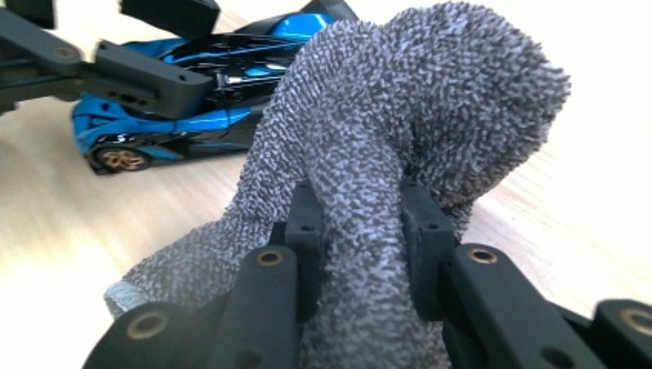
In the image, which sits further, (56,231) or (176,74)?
(56,231)

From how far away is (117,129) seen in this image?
0.150 metres

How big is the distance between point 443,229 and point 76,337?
0.156 meters

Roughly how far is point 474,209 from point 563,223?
3.5 centimetres

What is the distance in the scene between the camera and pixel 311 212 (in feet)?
0.247

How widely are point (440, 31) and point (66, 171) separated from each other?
193 mm

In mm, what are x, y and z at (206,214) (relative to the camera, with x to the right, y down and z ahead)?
(-55, 14, 156)

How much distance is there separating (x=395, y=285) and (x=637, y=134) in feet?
0.525

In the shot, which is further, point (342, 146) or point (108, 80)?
point (108, 80)

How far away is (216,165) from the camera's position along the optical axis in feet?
0.548

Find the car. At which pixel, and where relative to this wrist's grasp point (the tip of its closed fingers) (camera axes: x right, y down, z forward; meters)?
[211, 122], offset (-0.059, -0.034, 0.035)

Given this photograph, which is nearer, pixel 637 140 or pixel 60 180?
pixel 637 140

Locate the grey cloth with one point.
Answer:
[431, 99]

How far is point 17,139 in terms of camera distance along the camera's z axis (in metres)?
0.189

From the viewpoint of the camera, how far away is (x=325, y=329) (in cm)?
6.3

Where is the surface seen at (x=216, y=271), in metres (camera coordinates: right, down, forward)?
(-0.030, 0.024, 0.093)

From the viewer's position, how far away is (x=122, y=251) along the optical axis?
153 millimetres

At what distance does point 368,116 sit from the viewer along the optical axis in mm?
80

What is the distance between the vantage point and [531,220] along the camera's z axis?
5.48 inches
